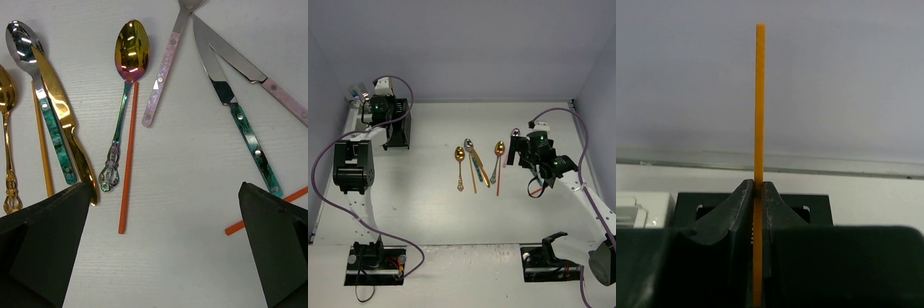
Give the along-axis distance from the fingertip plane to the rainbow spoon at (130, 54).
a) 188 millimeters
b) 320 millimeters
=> a
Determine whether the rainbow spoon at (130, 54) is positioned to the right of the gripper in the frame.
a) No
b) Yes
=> a
